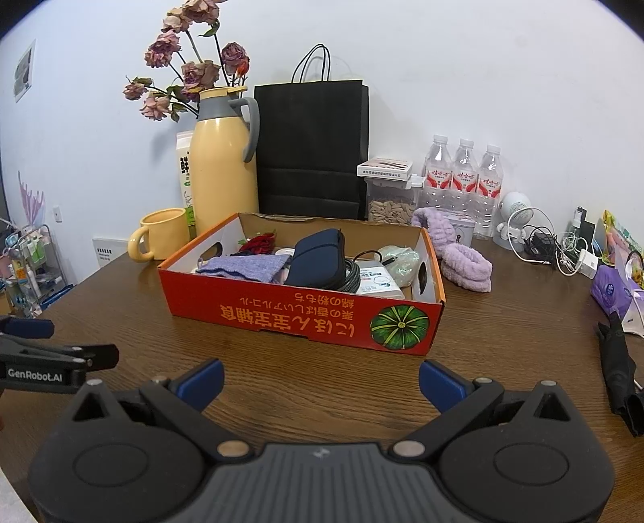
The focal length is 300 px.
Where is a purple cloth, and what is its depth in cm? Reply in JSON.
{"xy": [246, 268], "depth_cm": 34.2}
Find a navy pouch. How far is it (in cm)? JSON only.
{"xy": [320, 260], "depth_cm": 34.0}
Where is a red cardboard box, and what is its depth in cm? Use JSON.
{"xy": [306, 318], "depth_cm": 31.4}
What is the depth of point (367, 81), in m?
0.571
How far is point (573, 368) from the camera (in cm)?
27.4
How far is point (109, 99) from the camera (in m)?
0.740
